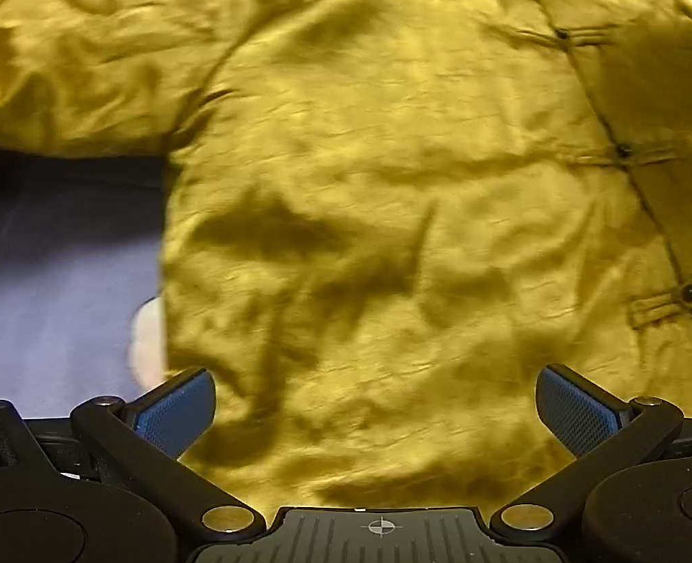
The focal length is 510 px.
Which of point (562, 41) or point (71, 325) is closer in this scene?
point (71, 325)

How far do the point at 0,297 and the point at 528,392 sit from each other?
26.6 cm

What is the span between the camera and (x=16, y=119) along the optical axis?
16.7 centimetres

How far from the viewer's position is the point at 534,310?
8.42 inches

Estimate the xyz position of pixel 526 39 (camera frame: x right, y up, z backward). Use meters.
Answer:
(0.108, 0.144, -0.268)

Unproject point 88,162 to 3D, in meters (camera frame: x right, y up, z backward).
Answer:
(-0.147, 0.065, -0.259)

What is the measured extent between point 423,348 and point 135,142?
14.6 cm

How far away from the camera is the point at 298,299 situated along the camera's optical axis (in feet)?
0.67

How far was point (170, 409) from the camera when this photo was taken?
0.11 metres

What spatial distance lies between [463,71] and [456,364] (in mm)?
145

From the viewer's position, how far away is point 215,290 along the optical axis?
197 mm

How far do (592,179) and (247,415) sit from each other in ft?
0.67

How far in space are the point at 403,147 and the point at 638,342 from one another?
14.3 cm

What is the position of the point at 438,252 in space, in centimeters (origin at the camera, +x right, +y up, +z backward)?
(3.9, 1.2, -21.3)

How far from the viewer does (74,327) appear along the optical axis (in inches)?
8.88

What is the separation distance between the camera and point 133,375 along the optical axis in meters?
0.22

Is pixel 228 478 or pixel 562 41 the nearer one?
pixel 228 478

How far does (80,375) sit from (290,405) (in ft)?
0.34

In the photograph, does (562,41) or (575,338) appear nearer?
(575,338)

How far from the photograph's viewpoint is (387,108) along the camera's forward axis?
221mm

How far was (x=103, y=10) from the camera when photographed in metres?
0.19
